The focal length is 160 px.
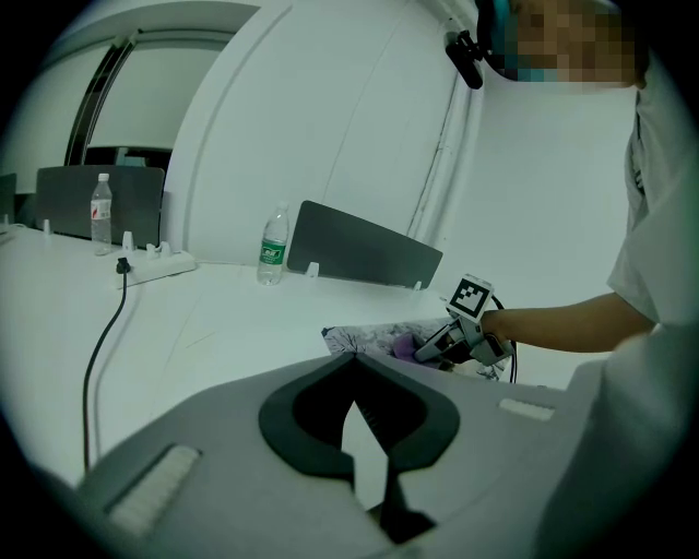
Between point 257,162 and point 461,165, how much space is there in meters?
1.103

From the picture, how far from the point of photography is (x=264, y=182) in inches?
19.40

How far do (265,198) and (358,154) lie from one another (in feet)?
1.345

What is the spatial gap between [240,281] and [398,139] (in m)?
0.866

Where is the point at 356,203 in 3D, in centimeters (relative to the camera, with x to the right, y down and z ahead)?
(2.4, -31.0, 68.2)

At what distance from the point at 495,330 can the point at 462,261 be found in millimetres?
875

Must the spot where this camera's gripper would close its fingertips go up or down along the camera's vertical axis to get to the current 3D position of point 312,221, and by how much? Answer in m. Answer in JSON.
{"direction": "up", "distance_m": 0.227}

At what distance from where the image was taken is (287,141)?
1.523 feet

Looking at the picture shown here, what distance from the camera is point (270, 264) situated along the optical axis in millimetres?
409

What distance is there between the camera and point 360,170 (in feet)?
2.056

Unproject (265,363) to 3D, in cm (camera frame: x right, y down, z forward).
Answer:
(-12.8, 13.3, 21.5)

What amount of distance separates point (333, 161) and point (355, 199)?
181 mm

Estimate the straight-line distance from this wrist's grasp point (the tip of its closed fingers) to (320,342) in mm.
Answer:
216

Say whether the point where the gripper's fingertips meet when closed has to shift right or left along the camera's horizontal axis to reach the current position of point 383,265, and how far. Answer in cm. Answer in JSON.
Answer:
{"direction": "right", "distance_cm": 13.7}

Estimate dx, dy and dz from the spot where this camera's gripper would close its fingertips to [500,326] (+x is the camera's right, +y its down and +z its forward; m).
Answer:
(0.246, 0.035, 0.106)

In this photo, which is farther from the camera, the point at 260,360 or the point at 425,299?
the point at 425,299

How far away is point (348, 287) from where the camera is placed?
61.8 centimetres

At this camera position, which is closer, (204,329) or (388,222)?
(204,329)

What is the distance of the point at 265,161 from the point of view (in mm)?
463

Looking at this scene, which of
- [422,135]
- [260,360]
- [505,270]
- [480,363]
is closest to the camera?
[260,360]

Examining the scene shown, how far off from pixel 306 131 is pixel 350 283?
60.7cm

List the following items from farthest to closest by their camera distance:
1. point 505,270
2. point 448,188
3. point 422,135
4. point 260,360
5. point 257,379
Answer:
point 448,188, point 505,270, point 422,135, point 260,360, point 257,379

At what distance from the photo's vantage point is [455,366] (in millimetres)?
337

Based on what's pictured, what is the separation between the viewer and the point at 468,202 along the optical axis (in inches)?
35.38

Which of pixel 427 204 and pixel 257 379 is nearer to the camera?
pixel 257 379

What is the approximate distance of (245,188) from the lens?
47.0 centimetres

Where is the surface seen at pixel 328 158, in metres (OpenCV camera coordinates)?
(-0.088, -0.445, 0.551)
